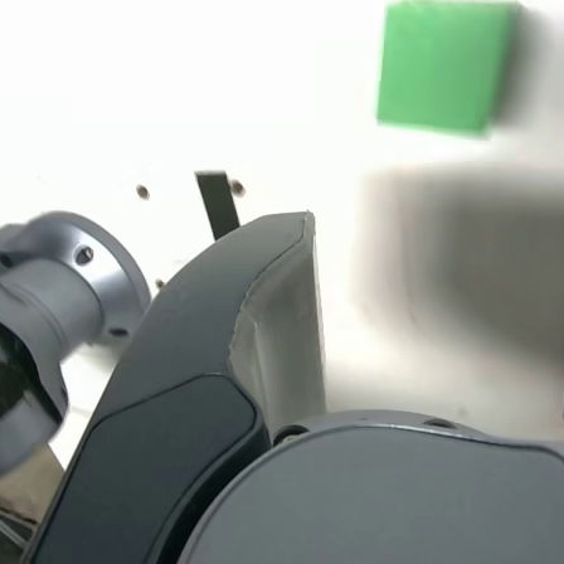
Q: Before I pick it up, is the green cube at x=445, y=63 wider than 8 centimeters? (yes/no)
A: No
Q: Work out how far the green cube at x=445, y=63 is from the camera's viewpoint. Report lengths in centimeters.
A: 16.1 centimeters
